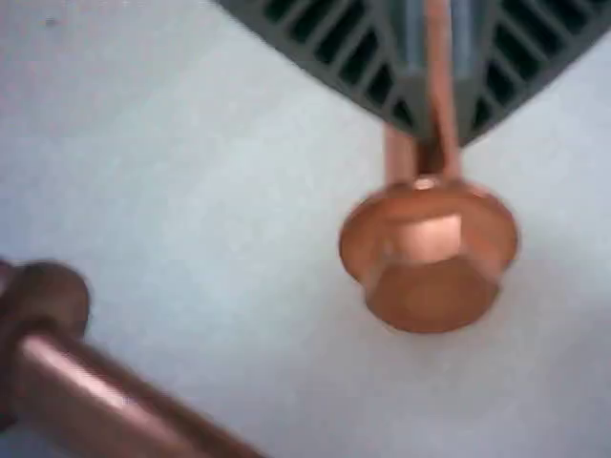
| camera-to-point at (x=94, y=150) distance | 156 mm |
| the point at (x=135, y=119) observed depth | 147 mm |
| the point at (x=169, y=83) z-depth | 139 mm |
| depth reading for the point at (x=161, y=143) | 151 mm |
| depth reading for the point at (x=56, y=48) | 137 mm |
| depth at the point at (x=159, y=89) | 140 mm |
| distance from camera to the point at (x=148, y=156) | 155 mm |
